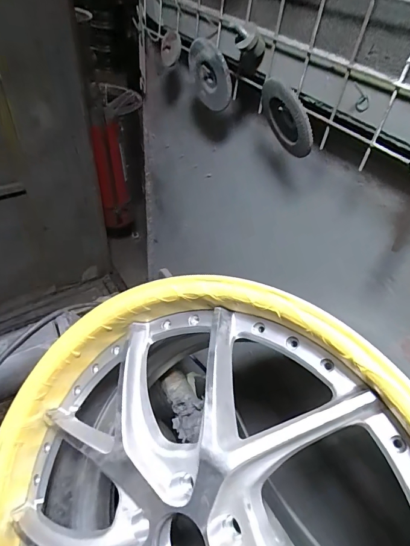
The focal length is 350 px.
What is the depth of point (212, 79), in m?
0.53
